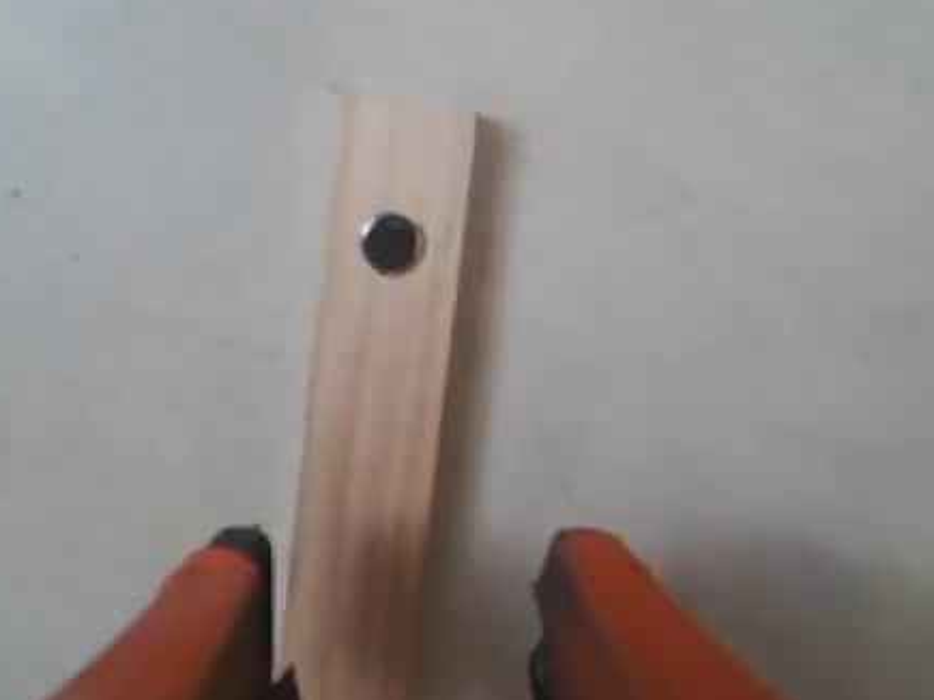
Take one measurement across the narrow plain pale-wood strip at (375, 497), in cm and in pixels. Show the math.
Real size ≈ 1.6 cm
Opposite edges: (302, 489), (430, 504)
Apparent size = √((430 − 302)² + (504 − 489)²) = 129 px
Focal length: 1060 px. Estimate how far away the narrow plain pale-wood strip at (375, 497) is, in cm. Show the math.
Depth = focal length × real size / apparent size = 1060 × 1.6 / 129 = 13.1 cm
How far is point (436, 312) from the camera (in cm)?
12.9
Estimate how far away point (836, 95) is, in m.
0.134
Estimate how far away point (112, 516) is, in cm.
14.4
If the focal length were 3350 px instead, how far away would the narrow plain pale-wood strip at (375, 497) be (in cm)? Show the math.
Depth = focal length × real size / apparent size = 3350 × 1.6 / 129 = 41.6 cm
